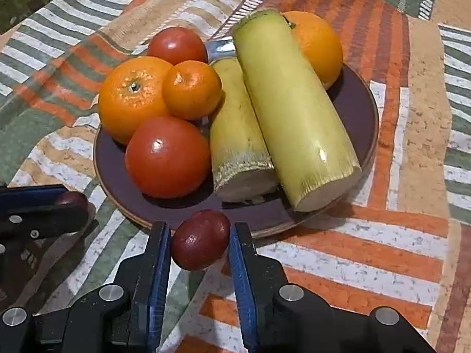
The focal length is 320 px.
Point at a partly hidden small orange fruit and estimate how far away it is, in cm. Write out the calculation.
Location: (193, 88)
Edges: (162, 90), (221, 90)
Apparent size = 221 - 162 = 59 px
True size ≈ 3.4 cm
Depth = focal length · true size / apparent size = 320 · 3.4 / 59 = 18.4 cm
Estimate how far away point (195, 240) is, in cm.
11.7
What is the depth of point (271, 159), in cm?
14.7
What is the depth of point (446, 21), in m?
0.275
